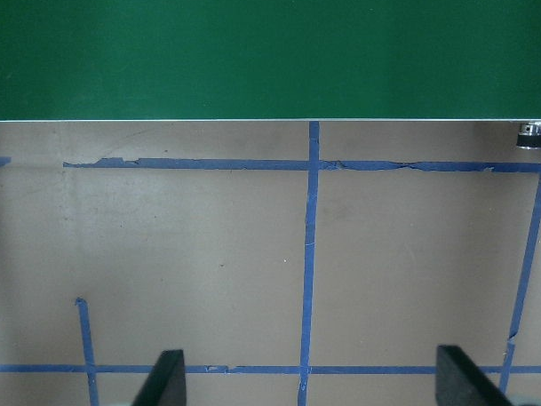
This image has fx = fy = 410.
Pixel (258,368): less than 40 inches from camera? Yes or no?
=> yes
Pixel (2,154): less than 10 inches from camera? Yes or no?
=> no
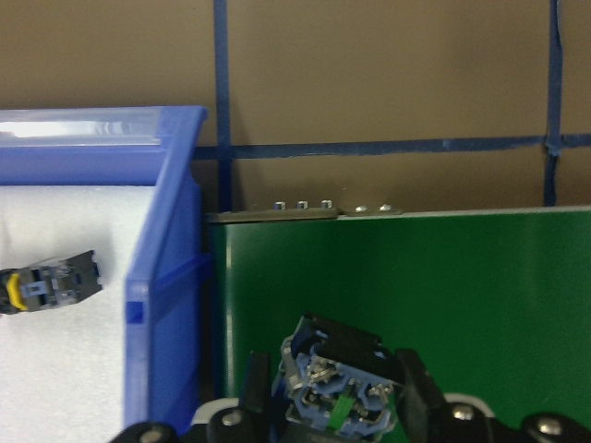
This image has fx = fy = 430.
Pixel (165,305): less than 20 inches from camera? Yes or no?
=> yes
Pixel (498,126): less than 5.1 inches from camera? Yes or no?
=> no
